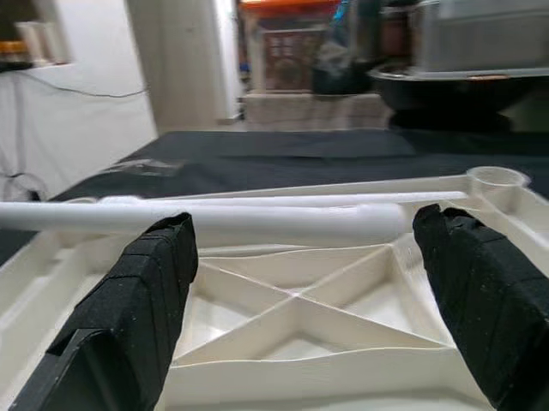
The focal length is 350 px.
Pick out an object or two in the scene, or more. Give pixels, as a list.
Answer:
- loose leg (214, 219)

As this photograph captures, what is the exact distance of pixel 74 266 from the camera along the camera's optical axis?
0.260 meters

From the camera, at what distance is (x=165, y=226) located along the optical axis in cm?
9.3

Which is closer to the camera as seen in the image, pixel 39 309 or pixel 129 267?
pixel 129 267

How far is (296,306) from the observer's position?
200 mm

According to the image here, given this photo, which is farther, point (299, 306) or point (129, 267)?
point (299, 306)

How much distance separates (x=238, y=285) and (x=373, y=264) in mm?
88

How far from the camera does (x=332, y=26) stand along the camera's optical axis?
3.000ft

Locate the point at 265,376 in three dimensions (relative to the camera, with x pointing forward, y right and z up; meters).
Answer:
(0.158, -0.003, -0.079)

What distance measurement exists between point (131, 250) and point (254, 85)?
1.047 m

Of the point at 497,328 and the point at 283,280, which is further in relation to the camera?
the point at 283,280

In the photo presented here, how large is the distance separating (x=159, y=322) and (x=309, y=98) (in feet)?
3.221

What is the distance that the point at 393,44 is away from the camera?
931 millimetres

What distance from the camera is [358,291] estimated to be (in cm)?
21.8

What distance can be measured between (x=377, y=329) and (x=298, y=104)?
0.898 meters

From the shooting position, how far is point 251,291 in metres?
0.218

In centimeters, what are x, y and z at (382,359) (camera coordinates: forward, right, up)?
(15.6, 4.9, -7.1)

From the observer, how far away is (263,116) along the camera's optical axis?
1055 millimetres
